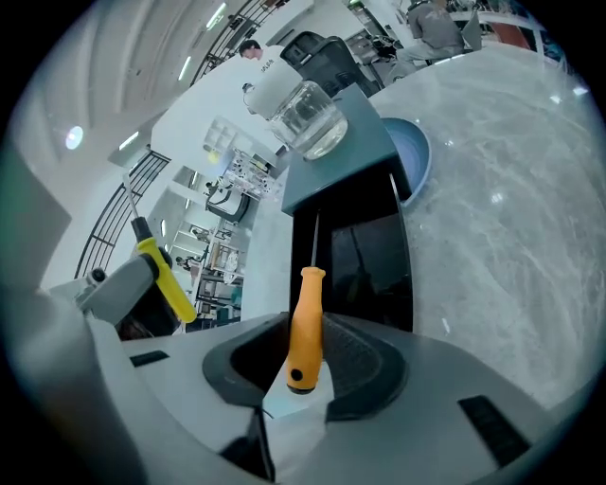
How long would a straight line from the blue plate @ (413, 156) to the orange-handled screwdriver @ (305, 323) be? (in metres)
0.24 m.

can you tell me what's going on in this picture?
a gripper is by an orange-handled tool at an open dark drawer with a clear glass jar on top, in a bright room with people in the background.

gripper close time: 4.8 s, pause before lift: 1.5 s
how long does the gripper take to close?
it takes 4.8 s to close.

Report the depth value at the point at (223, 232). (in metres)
3.99 m.

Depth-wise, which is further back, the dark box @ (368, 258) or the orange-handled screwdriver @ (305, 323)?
The dark box.

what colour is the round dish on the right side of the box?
it's blue.

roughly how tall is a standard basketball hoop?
the rim is about 10 feet, or 3.05 metres, off the ground.

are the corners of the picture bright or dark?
the corners are dark, with black around the round fisheye view.

